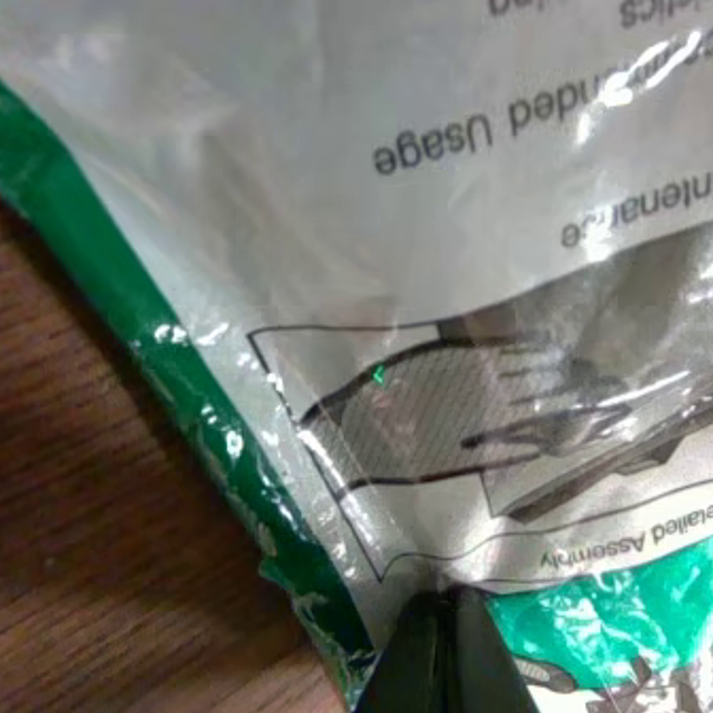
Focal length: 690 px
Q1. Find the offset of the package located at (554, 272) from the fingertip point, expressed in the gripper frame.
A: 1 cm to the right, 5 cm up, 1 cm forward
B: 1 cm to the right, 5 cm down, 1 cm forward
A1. A: 1 cm to the right, 5 cm up, 1 cm forward

